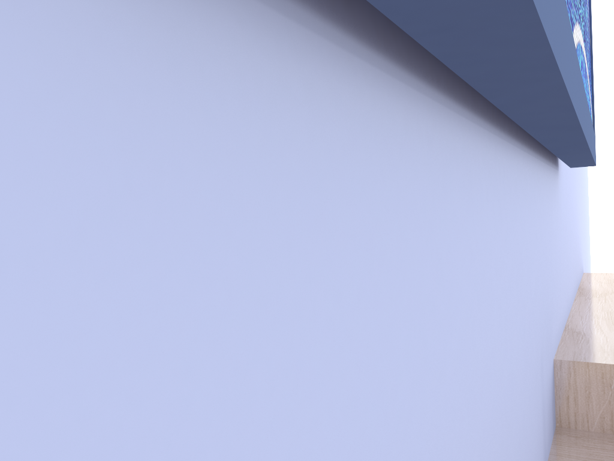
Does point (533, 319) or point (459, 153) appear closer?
point (459, 153)

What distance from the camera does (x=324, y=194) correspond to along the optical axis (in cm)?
20

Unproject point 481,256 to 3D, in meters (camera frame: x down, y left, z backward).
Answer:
(0.02, -0.15, -0.45)

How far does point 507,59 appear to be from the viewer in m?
0.27

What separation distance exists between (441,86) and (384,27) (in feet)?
0.33

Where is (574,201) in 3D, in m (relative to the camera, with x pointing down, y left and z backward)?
(-0.09, -0.84, -1.67)

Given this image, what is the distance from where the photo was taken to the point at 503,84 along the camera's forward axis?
1.05 feet

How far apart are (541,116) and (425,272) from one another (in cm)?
22

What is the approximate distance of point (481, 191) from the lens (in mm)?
449

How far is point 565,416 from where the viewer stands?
37.4 inches

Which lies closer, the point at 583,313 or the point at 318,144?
the point at 318,144

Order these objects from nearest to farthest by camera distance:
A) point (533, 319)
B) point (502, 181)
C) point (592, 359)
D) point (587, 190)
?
1. point (502, 181)
2. point (533, 319)
3. point (592, 359)
4. point (587, 190)

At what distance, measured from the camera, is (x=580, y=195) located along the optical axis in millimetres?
1987

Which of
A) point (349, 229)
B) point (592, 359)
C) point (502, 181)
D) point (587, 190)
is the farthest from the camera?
point (587, 190)

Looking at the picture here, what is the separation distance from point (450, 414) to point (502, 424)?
0.20m

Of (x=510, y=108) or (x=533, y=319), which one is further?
(x=533, y=319)

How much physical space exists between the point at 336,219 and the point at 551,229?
0.88 metres

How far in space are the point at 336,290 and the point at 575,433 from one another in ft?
2.99

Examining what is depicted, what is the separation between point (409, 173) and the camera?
29 centimetres

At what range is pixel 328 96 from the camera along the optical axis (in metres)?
0.21

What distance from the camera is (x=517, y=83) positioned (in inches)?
12.5

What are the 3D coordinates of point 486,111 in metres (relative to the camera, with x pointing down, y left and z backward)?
(-0.11, -0.16, -0.48)

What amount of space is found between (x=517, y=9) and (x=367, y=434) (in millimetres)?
182
